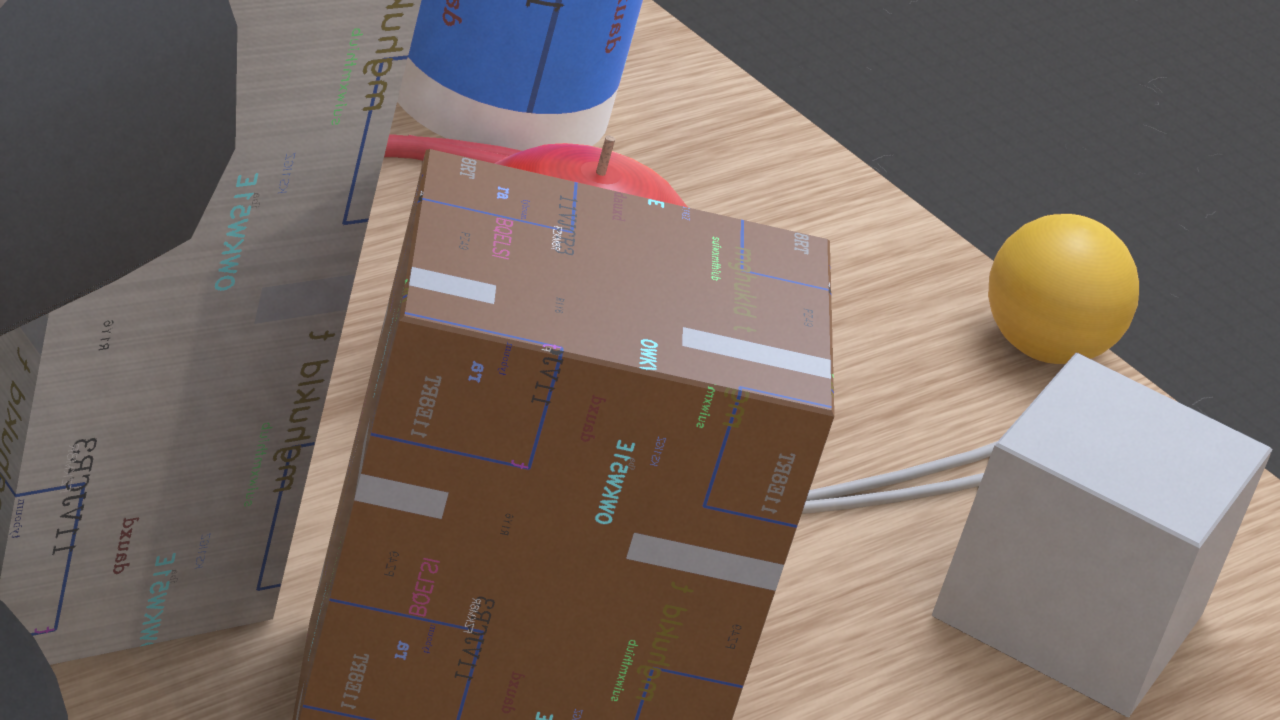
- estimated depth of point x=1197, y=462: 862 mm
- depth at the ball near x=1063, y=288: 959 mm
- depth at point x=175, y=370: 750 mm
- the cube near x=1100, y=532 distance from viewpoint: 844 mm
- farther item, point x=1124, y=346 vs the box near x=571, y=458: point x=1124, y=346
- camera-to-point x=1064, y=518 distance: 847 mm
